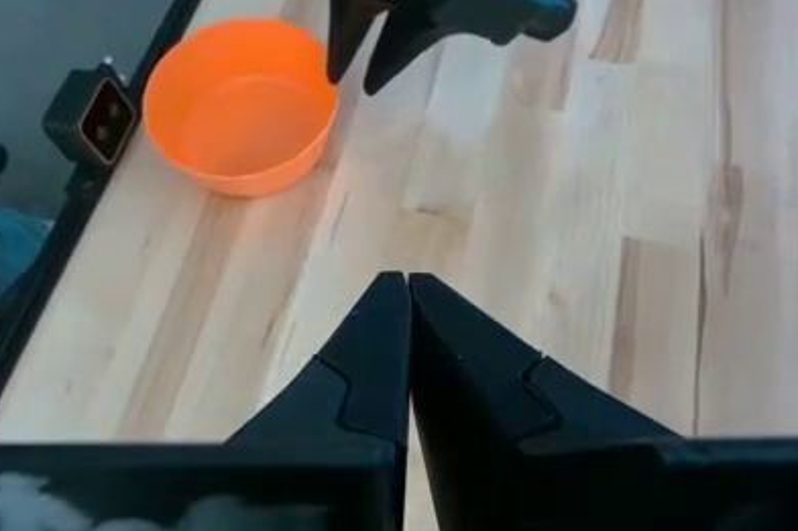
- the bowl grip opening: 11.8 centimetres
- viewer distance to the bowl: 44.3 centimetres
